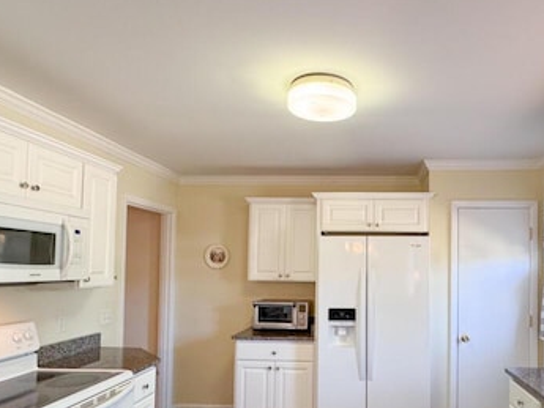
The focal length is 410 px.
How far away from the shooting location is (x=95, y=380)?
233 centimetres

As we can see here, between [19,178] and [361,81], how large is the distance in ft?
5.88

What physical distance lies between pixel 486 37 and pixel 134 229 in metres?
4.31

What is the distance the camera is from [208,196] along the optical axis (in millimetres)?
4683

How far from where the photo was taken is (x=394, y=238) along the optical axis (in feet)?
10.9

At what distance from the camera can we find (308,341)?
11.8 feet

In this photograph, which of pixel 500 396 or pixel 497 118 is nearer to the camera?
pixel 497 118

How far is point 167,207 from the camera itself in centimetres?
452

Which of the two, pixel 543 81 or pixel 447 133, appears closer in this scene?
pixel 543 81

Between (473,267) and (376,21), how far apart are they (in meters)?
2.46

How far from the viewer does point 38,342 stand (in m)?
2.67

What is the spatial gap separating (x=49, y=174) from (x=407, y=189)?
3011 mm

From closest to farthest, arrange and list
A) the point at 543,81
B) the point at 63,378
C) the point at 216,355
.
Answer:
the point at 543,81 < the point at 63,378 < the point at 216,355

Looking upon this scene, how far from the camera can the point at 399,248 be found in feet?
10.8

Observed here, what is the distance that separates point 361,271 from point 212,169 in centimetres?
189

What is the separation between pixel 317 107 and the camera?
2153 millimetres

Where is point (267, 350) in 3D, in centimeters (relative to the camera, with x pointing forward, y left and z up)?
(365, 2, -133)

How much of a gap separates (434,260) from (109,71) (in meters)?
2.68

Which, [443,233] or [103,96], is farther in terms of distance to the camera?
[443,233]

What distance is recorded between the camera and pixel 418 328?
317cm

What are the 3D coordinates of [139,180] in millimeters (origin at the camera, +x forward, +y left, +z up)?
(4064, 1115, 176)

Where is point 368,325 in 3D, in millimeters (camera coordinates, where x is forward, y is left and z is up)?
(3252, -816, -1020)

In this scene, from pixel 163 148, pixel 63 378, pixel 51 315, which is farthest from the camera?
pixel 163 148
